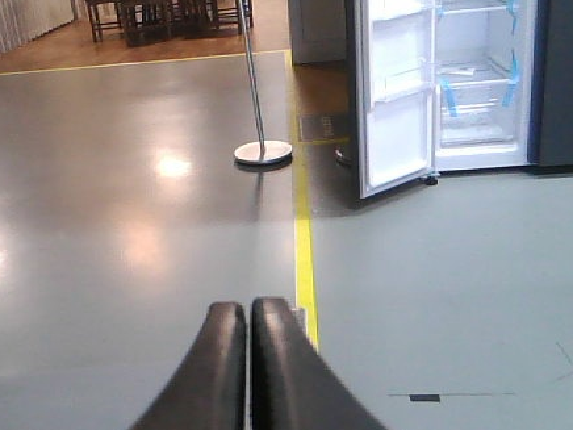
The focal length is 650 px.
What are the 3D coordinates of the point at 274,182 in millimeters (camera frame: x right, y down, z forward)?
(-51, -135, 2656)

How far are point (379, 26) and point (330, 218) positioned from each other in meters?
0.670

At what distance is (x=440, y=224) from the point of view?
2199mm

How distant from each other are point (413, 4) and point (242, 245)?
97.1cm

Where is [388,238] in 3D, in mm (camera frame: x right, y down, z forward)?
(328, 76, 2133)

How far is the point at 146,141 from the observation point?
330.7 centimetres

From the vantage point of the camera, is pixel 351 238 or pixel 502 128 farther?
pixel 502 128

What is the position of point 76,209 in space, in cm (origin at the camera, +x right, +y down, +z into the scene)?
(-83.8, -2.0, 255.7)

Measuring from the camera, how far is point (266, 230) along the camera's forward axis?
2.249 m

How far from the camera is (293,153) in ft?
9.726

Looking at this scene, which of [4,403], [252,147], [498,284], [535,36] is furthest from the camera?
[252,147]

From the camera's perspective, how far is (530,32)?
232.3cm

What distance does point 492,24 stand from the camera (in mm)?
2677

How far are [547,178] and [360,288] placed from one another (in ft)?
3.276

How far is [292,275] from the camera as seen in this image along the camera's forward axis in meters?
1.962

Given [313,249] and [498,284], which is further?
[313,249]

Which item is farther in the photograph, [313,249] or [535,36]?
[535,36]

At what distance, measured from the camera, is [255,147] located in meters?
2.982

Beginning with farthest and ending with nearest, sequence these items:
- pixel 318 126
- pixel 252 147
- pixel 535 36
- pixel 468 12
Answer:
pixel 318 126 → pixel 252 147 → pixel 468 12 → pixel 535 36

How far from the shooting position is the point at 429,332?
166.7cm

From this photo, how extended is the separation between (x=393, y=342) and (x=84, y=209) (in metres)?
1.441

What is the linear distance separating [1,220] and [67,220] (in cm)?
28.3

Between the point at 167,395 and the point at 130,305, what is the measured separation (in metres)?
1.861
